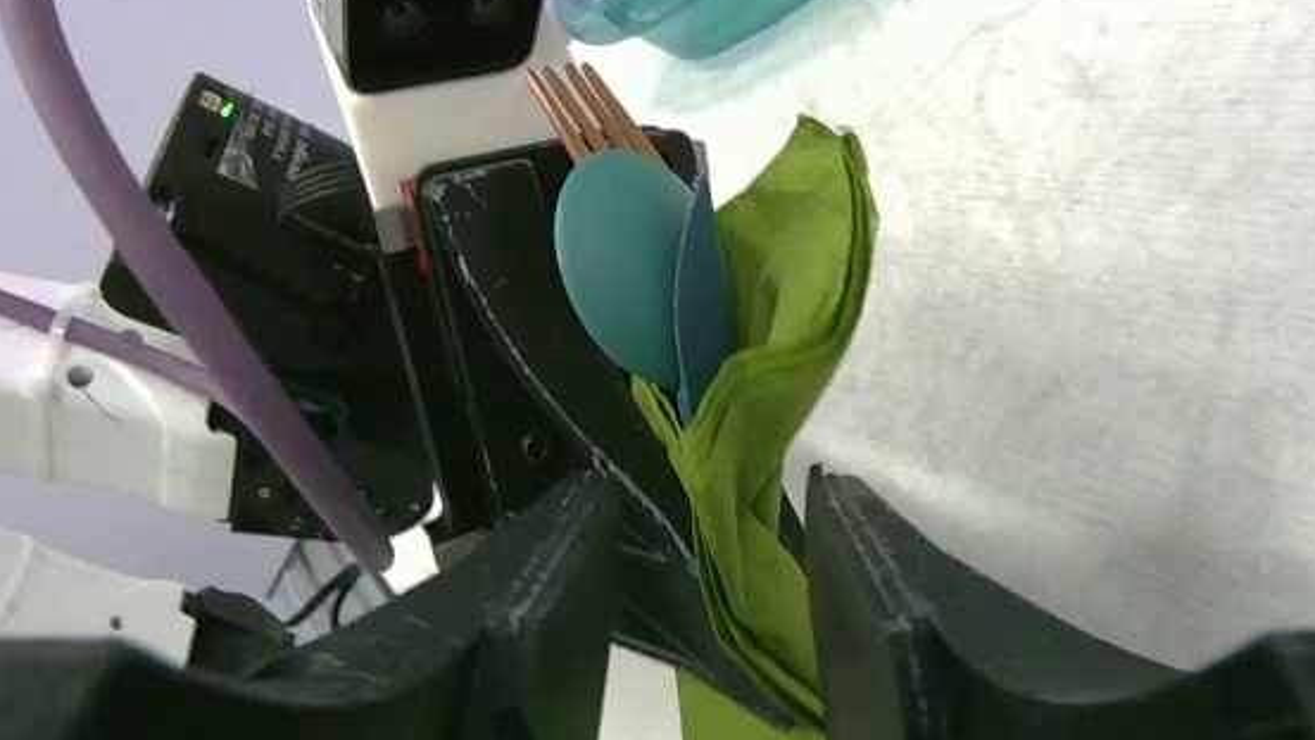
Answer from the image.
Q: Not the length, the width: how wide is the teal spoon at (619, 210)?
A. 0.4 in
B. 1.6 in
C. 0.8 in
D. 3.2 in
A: C.
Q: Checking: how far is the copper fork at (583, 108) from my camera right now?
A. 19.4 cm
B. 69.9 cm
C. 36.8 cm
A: A.
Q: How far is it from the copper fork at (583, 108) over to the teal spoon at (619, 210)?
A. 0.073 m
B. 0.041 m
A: B.
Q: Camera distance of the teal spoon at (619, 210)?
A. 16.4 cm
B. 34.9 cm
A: A.
